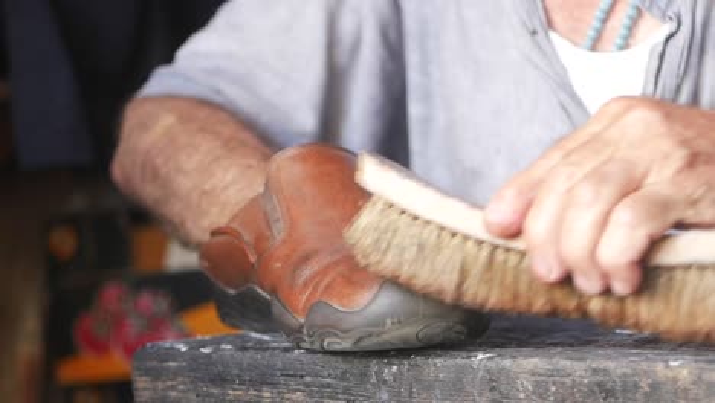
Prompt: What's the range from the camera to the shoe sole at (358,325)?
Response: Its depth is about 151 cm.

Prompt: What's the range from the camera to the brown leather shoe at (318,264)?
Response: Its depth is about 156 cm.

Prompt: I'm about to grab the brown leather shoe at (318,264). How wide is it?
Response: Around 12 cm across.

